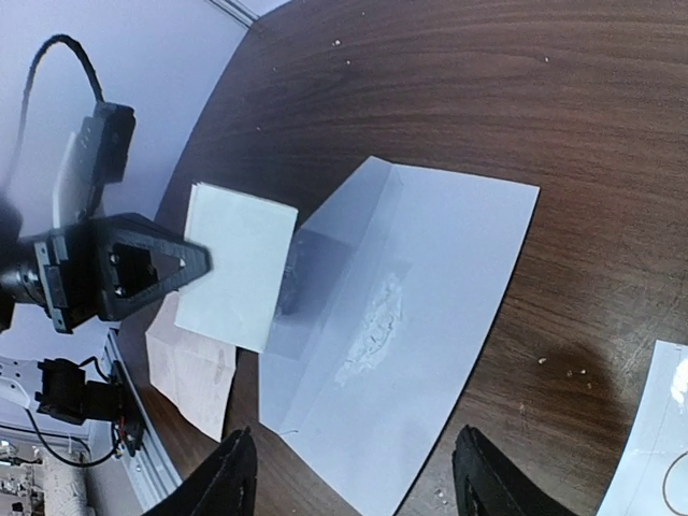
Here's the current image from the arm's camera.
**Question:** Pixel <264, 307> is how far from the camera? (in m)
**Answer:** 0.211 m

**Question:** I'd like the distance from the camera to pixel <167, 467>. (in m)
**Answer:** 0.349 m

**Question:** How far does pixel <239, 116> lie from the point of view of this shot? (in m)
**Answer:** 0.479 m

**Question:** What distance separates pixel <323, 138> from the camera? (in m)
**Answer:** 0.327 m

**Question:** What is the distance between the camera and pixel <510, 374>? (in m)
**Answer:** 0.165 m

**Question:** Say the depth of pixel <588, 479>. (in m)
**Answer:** 0.121 m

